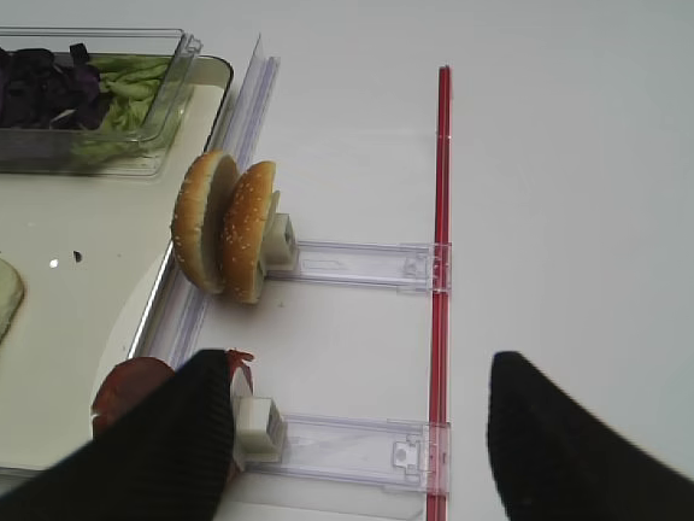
Camera distance of point 475,304, in centimetres? -> 39.3
how far apart point 13,47 and point 658,13
Use centimetres. -> 61.1
Is point 13,47 located more distant from the camera compared to point 436,306? (yes/no) -> yes
Which one's further back, point 342,483 or point 658,13? -> point 658,13
Compared with point 305,34, is point 433,502 farther from the camera? (yes/no) -> no
Find the real distance, not the image one, between point 433,502 and point 436,306. Use centimetres. -> 12.1
How far is point 305,34 from point 342,483, in centimetres? -> 43.0
